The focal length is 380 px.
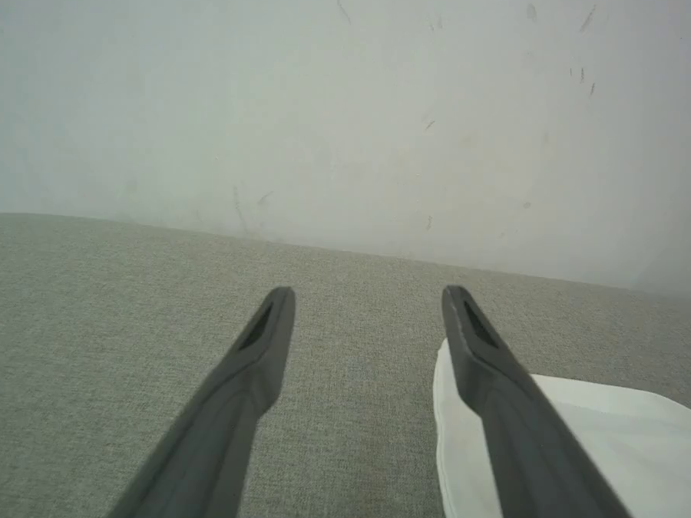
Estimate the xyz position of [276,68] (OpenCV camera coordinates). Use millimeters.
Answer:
(-79, -220, 440)

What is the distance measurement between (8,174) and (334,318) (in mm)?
545

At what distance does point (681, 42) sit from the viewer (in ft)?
1.23

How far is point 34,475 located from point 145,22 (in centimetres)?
44.6

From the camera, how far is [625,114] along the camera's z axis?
0.42 metres

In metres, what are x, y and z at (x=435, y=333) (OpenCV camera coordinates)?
(0.068, 0.057, 0.286)

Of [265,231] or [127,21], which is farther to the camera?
[265,231]

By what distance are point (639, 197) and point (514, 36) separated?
0.28m

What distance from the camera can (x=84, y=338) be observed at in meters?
0.25

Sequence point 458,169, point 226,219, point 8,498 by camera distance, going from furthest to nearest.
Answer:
point 226,219 → point 458,169 → point 8,498

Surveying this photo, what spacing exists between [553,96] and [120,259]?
0.48 metres

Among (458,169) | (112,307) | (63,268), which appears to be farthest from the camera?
(458,169)

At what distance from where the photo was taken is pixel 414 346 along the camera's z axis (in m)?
0.27

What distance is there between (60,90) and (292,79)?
0.943ft

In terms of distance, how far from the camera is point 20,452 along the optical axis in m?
0.19

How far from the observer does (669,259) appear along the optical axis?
51.9cm

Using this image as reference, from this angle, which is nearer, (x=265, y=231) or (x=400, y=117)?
(x=400, y=117)

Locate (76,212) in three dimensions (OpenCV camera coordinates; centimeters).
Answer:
(-38.0, -6.7, 56.8)

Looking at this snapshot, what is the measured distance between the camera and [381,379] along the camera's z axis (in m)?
0.24

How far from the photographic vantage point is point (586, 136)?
0.44 meters

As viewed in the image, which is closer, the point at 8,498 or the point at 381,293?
the point at 8,498

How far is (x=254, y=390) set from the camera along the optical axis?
8.3cm

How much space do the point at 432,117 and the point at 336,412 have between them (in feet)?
1.19
